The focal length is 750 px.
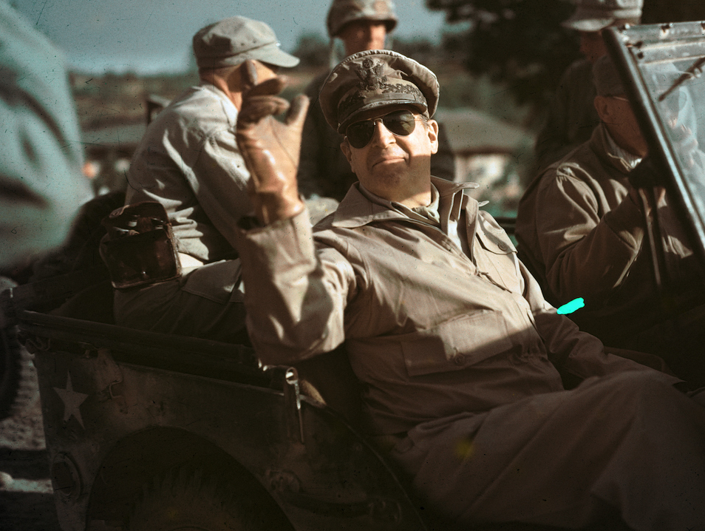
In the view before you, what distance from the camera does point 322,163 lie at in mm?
4563

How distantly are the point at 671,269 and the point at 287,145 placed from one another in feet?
5.82

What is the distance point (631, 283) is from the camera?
286 centimetres

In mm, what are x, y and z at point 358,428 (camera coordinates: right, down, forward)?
(17, 468, 2169)

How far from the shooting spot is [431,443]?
1948 mm

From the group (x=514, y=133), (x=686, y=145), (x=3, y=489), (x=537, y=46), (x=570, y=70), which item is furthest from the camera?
(x=514, y=133)

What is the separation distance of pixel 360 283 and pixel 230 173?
1.27 metres

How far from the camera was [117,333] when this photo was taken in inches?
92.3

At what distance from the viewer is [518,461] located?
181 centimetres

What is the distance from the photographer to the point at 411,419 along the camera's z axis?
205cm

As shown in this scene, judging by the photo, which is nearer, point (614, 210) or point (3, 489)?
point (614, 210)

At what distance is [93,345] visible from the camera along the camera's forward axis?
2.42m

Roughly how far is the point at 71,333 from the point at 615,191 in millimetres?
2145

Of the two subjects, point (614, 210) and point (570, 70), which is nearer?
point (614, 210)

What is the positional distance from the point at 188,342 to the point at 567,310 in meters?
1.29

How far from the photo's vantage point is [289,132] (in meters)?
1.67

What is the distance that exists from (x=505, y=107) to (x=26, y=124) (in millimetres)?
9594

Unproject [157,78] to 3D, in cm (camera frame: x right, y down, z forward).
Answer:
(-204, -195, 784)

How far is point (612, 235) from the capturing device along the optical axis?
97.8 inches

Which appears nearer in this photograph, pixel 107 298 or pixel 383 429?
pixel 383 429

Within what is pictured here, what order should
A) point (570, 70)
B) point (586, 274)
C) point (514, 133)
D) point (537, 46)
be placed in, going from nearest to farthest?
point (586, 274)
point (570, 70)
point (537, 46)
point (514, 133)

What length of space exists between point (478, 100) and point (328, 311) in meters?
9.27

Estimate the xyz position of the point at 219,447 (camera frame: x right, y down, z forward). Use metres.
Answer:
(-0.37, 0.51, 2.14)
